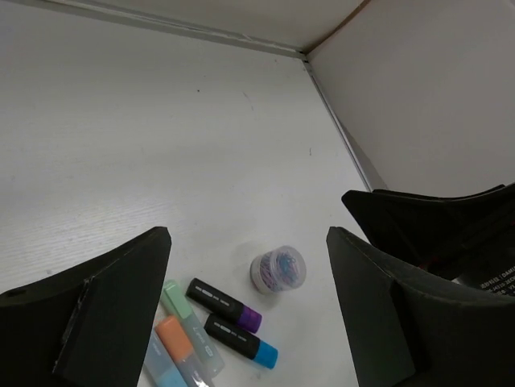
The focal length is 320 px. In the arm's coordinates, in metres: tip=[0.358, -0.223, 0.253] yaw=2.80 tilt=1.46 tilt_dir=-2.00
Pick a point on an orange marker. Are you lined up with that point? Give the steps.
Orange marker: at (170, 332)
Going straight down, the gripper lands at: (111, 314)
Error right in the picture: about 0.060 m
Error up in the picture: about -0.014 m
Picture right, in the arm's axes = (cos(yaw), sin(yaw)) = (cos(2.80), sin(2.80)) = (-0.942, 0.335)
Picture up, in the arm's axes = (-sin(yaw), cos(yaw)) = (-0.335, -0.942)
Move = error right * picture right + error up * picture up = 0.060 * (-0.942, 0.335) + (-0.014) * (-0.335, -0.942) = (-0.052, 0.033) m
Goal = tip + move = (0.358, -0.223) + (-0.052, 0.033) = (0.306, -0.190) m
Length of the move = sqrt((-0.052)^2 + 0.033^2) = 0.062 m
Lined up (within 0.02 m)? 0.062 >= 0.02, so no
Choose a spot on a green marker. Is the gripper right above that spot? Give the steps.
Green marker: at (175, 304)
Going straight down, the gripper lands at: (111, 314)
Error right in the picture: about 0.061 m
Error up in the picture: about 0.016 m
Picture right, in the arm's axes = (cos(yaw), sin(yaw)) = (cos(2.80), sin(2.80)) = (-0.942, 0.335)
Picture up, in the arm's axes = (-sin(yaw), cos(yaw)) = (-0.335, -0.942)
Move = error right * picture right + error up * picture up = 0.061 * (-0.942, 0.335) + 0.016 * (-0.335, -0.942) = (-0.063, 0.005) m
Goal = tip + move = (0.358, -0.223) + (-0.063, 0.005) = (0.295, -0.218) m
Length of the move = sqrt((-0.063)^2 + 0.005^2) = 0.063 m
Lined up (within 0.02 m)? 0.063 >= 0.02, so no
